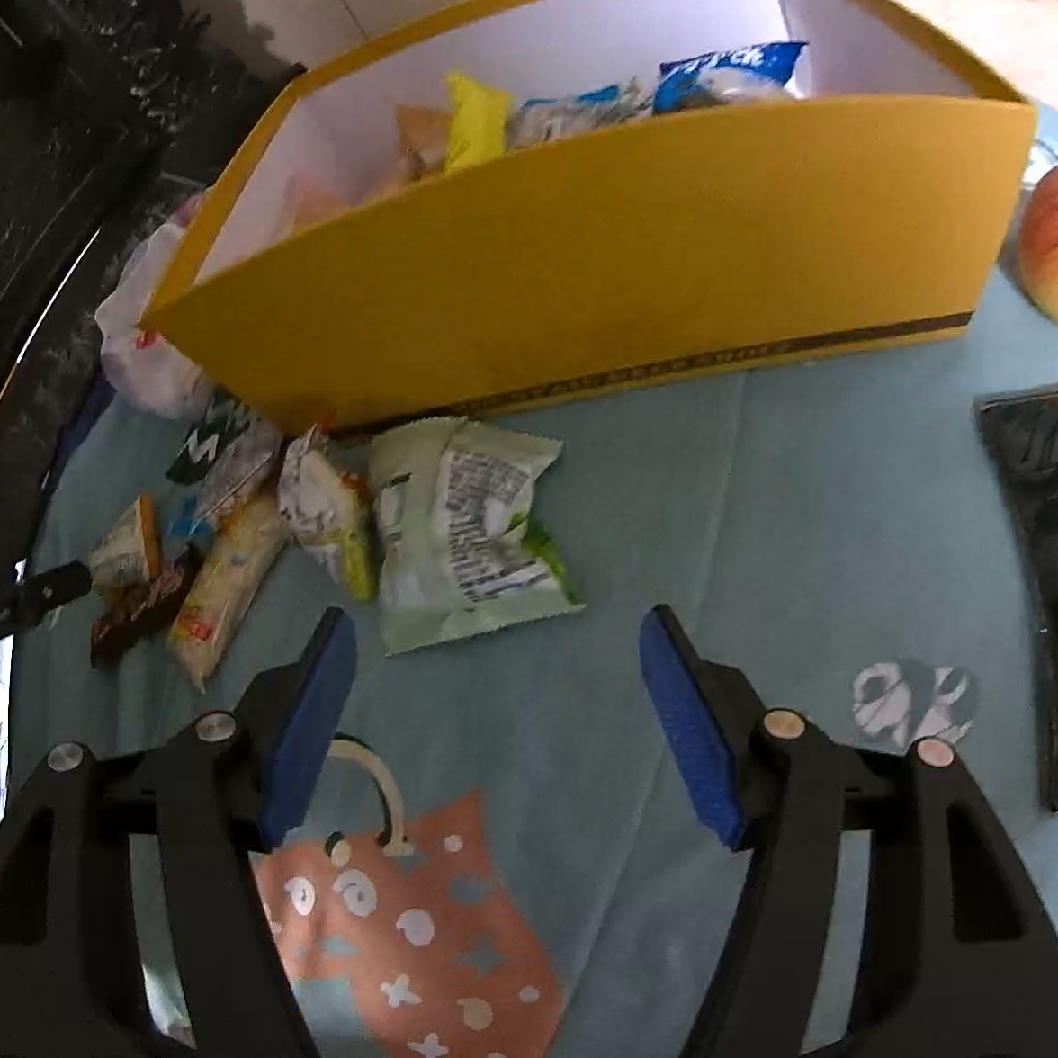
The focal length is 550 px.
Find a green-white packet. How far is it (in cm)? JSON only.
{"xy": [470, 564], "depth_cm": 18.1}
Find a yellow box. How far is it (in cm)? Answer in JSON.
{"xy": [845, 219], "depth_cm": 13.2}
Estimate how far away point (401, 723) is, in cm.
19.9
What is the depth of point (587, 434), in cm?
22.1
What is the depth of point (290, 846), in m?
0.189
